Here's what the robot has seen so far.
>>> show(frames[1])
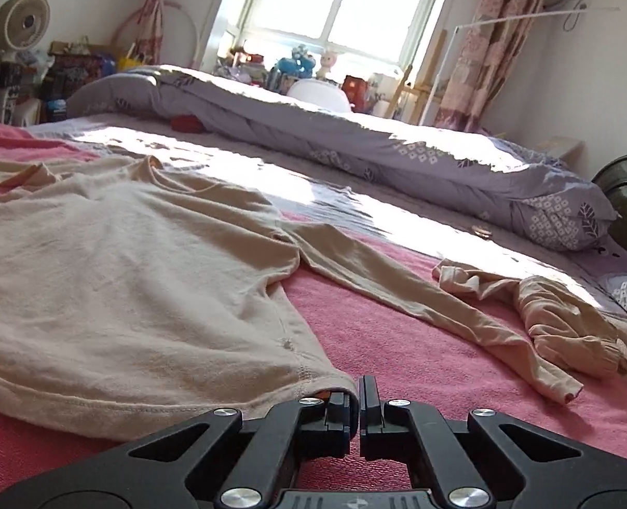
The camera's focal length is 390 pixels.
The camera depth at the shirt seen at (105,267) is 272 mm.
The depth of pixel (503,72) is 2008 mm.
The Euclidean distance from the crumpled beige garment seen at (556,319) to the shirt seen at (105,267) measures 464 mm.
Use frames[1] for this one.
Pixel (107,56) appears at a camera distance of 1787 mm.
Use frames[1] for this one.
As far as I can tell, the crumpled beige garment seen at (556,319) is 385 mm from the camera.
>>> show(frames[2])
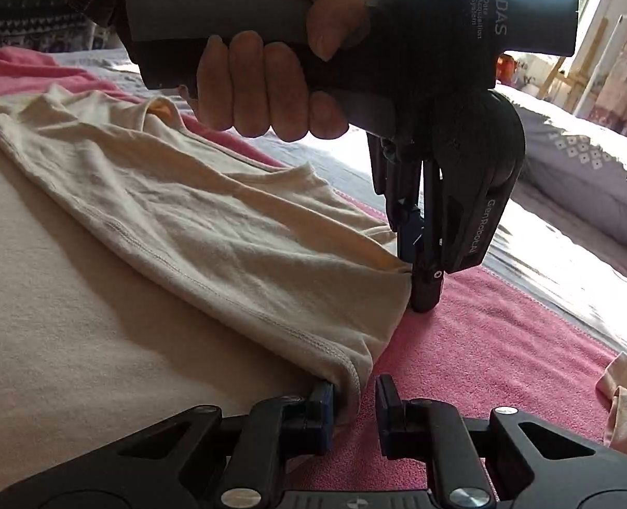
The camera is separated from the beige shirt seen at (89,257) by 164 mm.
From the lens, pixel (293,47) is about 129 mm away.
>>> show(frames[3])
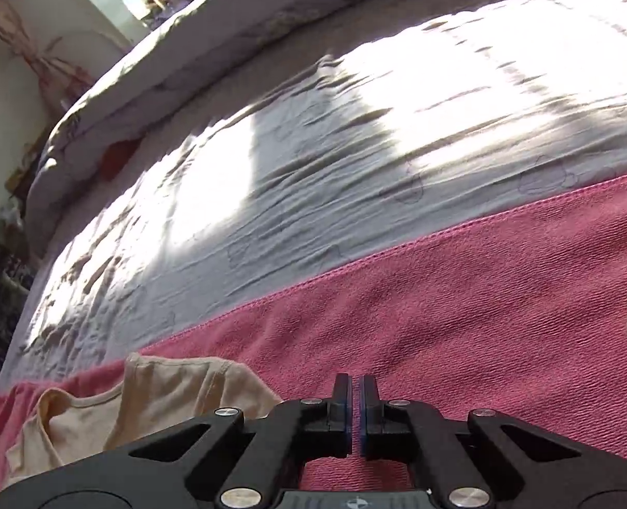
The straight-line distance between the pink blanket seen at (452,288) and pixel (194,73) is 664 mm.
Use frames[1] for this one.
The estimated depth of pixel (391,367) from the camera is 275 mm.
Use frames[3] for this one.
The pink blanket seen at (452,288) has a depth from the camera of 171 mm.
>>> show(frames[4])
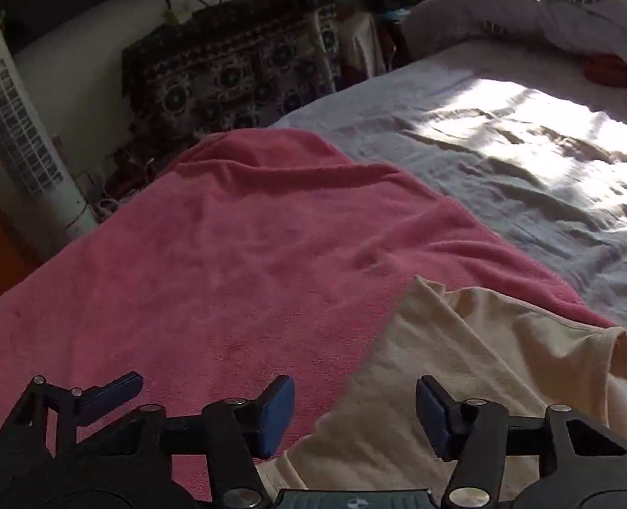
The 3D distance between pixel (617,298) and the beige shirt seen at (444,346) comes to 149 mm.
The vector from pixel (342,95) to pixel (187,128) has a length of 855 mm.
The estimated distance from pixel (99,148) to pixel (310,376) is 1394 mm.
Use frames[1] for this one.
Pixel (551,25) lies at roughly 1952 mm from the camera.
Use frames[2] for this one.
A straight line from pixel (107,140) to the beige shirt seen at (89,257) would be 136 mm long.
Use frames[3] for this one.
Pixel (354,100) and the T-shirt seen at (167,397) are 284 mm apart.
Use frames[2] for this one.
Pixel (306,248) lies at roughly 233 mm from the camera.
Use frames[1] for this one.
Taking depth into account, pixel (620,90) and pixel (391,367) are 1940 mm apart.
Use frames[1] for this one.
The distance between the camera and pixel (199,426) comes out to 81 mm.
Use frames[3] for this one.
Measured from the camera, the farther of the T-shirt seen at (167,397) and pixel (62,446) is pixel (62,446).
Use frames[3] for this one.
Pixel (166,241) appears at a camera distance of 376 mm.
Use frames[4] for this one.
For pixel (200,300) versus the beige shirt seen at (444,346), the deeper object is pixel (200,300).
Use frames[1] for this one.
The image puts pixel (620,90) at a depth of 1299 mm.
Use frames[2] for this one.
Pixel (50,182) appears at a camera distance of 192 mm.
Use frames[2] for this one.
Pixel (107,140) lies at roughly 257 mm from the camera.
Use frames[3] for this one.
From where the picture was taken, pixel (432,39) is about 335 mm away.
